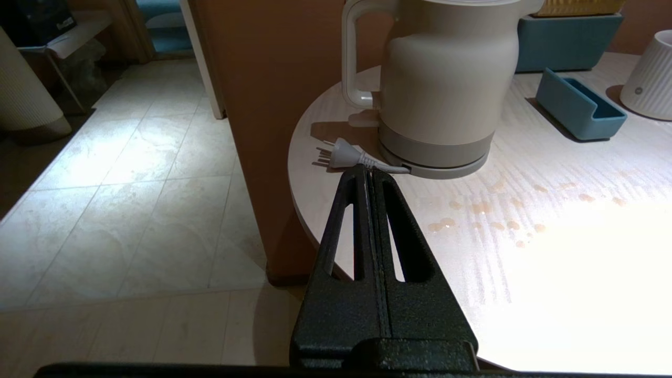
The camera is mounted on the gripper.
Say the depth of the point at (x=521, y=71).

Close to 24.5 inches.

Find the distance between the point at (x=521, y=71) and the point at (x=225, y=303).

Looks like 42.7 inches.

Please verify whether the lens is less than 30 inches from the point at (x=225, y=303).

No

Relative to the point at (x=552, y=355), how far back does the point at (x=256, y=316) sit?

That's about 34.4 inches.

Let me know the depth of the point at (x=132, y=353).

Close to 42.1 inches.

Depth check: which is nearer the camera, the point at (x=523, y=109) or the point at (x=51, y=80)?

The point at (x=523, y=109) is closer.

